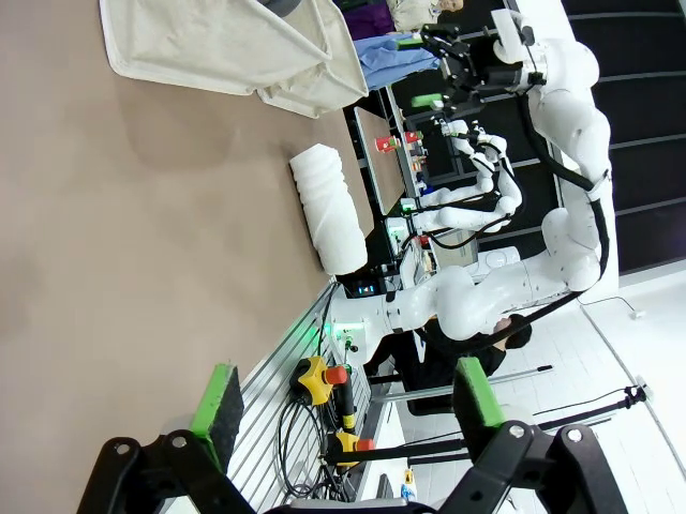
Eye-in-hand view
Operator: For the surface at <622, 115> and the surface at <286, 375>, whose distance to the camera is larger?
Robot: the surface at <622, 115>
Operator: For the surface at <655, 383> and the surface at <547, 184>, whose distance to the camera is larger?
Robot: the surface at <547, 184>
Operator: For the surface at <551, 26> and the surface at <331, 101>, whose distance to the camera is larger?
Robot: the surface at <551, 26>
